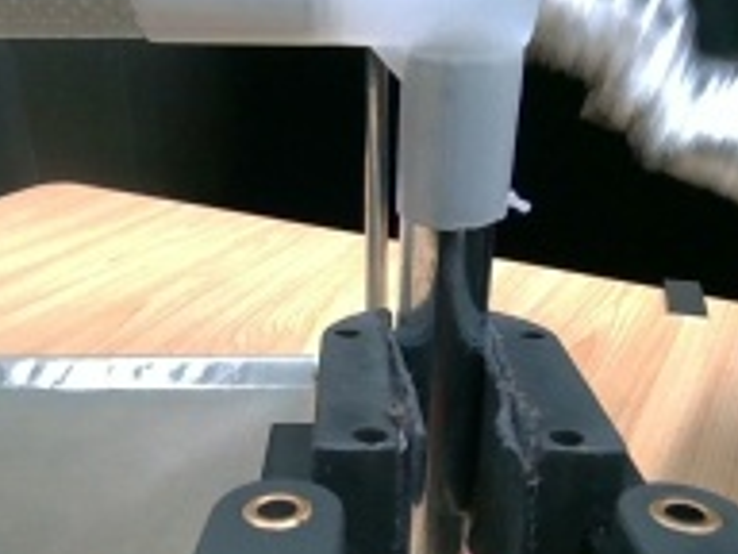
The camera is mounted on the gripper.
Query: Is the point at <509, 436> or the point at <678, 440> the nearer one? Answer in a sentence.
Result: Between the point at <678, 440> and the point at <509, 436>, the nearer to the camera turns out to be the point at <509, 436>.
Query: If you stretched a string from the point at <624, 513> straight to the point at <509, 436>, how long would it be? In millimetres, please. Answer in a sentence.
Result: From the point at <624, 513> to the point at <509, 436> it is 16 mm.
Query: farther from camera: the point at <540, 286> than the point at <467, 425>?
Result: Yep.
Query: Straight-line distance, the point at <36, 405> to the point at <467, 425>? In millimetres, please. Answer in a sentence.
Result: The Euclidean distance from the point at <36, 405> to the point at <467, 425> measures 315 mm.
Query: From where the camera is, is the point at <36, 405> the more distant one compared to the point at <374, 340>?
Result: Yep.
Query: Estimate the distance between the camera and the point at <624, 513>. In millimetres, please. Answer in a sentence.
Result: The camera depth at the point at <624, 513> is 71 mm.
